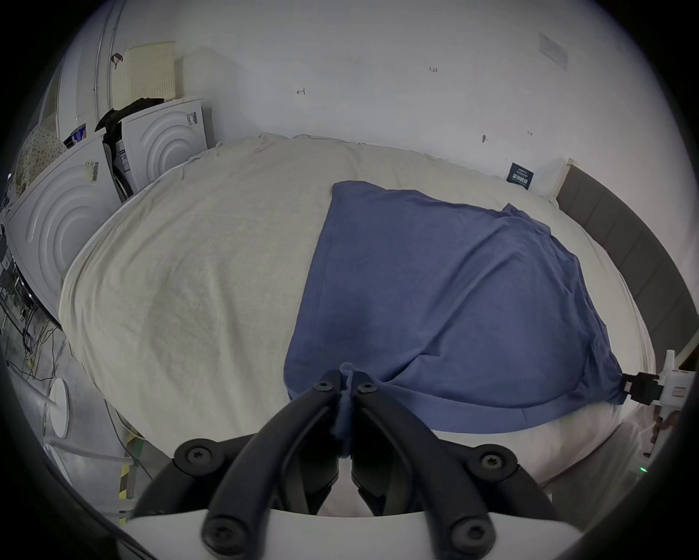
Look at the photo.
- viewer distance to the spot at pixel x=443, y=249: 0.270 m.
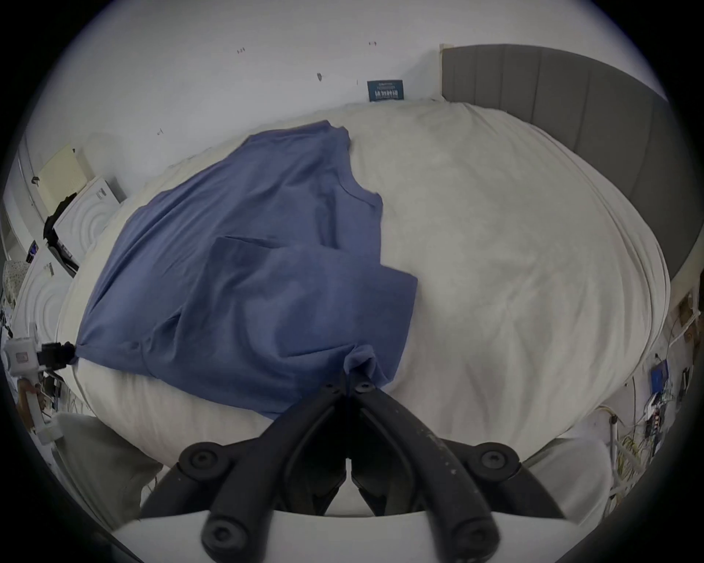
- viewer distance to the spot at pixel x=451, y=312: 0.127 m.
